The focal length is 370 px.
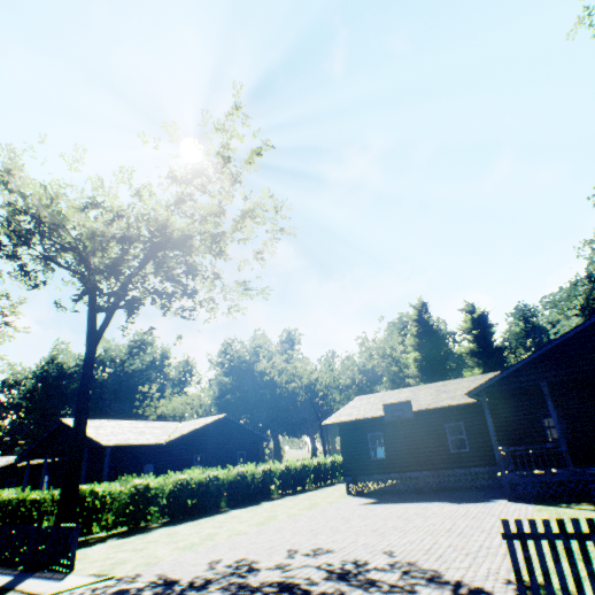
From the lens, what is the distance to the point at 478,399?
17757 millimetres

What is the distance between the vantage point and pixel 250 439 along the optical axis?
115ft

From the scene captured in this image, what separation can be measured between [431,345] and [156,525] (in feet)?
154

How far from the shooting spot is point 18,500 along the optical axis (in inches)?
611

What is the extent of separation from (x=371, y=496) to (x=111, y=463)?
73.7 feet

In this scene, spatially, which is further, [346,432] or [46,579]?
[346,432]

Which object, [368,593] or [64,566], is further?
[64,566]

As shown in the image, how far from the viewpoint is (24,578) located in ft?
35.6

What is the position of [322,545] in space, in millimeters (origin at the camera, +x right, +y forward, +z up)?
(785, 10974, -7583)

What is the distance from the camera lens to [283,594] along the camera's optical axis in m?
7.28

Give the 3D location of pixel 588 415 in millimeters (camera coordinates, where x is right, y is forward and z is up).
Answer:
(14732, 17424, -5989)

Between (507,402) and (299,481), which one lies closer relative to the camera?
(507,402)

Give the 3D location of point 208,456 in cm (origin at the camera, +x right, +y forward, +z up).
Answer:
(-722, 3049, -1321)

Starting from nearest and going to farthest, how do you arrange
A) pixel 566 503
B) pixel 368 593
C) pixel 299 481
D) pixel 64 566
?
pixel 368 593, pixel 64 566, pixel 566 503, pixel 299 481

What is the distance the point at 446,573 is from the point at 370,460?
1637 cm

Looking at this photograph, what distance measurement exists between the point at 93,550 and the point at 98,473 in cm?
2060

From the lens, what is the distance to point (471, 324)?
57.2m

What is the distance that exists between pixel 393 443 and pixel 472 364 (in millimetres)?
41896

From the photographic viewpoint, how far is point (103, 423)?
28.6 metres

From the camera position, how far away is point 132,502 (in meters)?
19.0

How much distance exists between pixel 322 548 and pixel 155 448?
22329mm

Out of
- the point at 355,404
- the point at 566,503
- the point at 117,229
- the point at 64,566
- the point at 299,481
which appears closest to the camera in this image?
the point at 64,566

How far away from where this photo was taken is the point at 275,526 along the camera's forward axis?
49.1 feet
